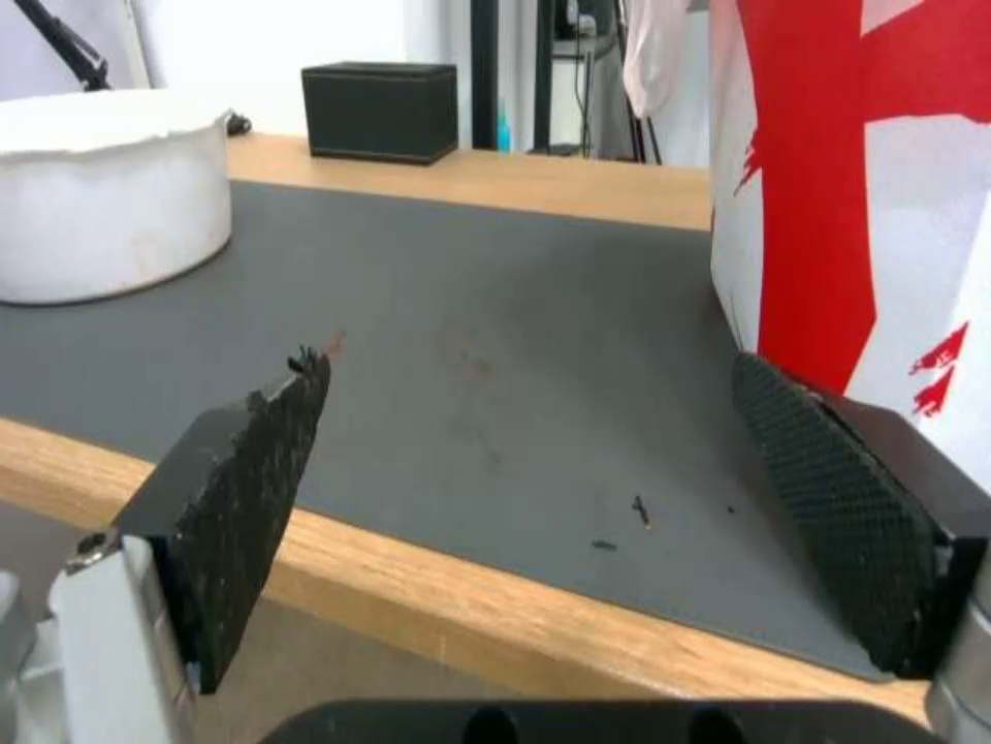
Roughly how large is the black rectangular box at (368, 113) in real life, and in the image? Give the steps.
True span ≈ 22.4 cm
Endpoints: (307, 113), (456, 113)
Span in the image = 456 - 307 = 149 px
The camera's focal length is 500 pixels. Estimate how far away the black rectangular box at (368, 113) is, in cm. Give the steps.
Depth = focal length · true span / span in the image = 500 · 22.4 / 149 = 75.2 cm
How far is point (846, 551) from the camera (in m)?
0.089
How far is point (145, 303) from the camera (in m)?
0.400
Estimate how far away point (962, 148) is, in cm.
13.6
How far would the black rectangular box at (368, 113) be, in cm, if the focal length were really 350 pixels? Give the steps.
Depth = focal length · true span / span in the image = 350 · 22.4 / 149 = 52.6 cm
